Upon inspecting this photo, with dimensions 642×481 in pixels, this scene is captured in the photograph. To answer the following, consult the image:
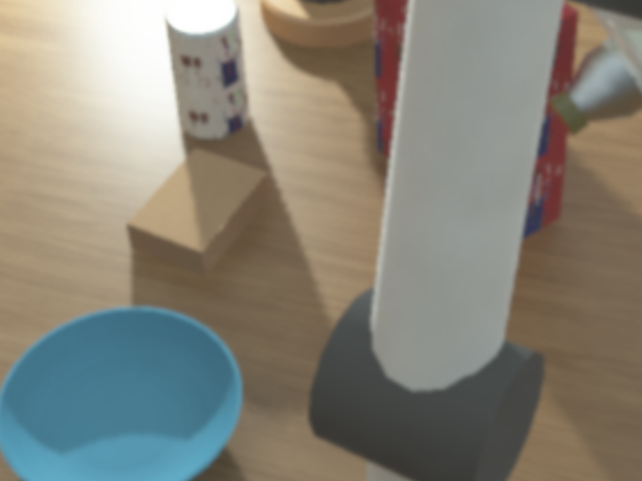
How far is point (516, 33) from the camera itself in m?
0.622

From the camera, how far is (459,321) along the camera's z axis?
2.321ft

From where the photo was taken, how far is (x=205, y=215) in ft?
3.671

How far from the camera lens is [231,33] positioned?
1.156 m

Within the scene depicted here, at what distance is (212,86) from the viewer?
1182mm

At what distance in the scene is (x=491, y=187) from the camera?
666 mm

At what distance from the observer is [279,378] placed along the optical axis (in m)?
1.033

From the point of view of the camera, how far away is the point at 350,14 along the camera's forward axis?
129.7 centimetres

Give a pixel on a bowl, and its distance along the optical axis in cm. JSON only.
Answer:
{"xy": [118, 406], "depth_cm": 101.5}

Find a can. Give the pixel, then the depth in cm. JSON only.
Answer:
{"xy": [208, 65], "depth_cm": 116.5}

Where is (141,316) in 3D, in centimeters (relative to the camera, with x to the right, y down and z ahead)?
(-13.6, 5.7, 103.7)

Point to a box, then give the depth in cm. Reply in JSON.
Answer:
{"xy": [199, 210], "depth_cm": 112.3}
